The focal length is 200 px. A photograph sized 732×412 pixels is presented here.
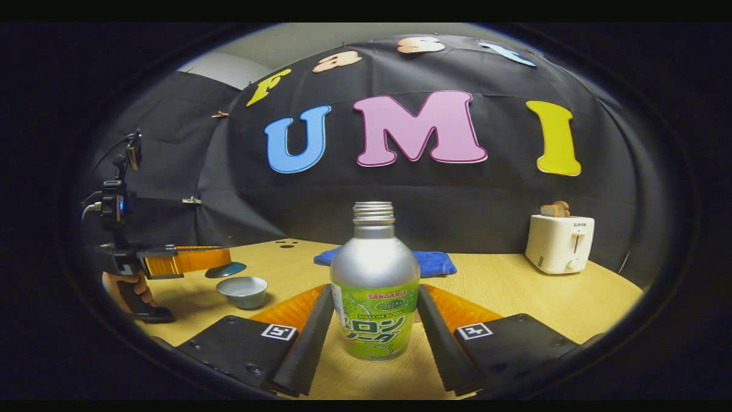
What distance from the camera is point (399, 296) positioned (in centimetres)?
11.2

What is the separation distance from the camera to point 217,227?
23.58 inches

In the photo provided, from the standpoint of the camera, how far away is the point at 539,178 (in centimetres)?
39.0

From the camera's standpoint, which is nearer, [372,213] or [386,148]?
[372,213]

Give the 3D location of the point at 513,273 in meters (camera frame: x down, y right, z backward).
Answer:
(0.172, 0.339, -0.332)

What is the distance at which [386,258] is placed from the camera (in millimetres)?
117

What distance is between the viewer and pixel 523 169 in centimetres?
41.1

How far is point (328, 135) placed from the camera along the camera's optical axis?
61.1 cm

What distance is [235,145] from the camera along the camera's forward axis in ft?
2.47

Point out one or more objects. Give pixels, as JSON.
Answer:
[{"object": "lid", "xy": [225, 270]}]

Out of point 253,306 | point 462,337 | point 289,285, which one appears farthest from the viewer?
point 289,285

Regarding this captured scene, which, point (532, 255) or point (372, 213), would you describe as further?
point (532, 255)

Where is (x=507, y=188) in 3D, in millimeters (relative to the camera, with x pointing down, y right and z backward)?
(-62, 391, -442)

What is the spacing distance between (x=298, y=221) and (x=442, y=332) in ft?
2.27

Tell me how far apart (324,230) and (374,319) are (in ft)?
1.91

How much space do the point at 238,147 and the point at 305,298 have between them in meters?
0.92

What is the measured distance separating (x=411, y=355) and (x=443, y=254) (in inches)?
14.61

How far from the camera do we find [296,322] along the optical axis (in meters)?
0.09
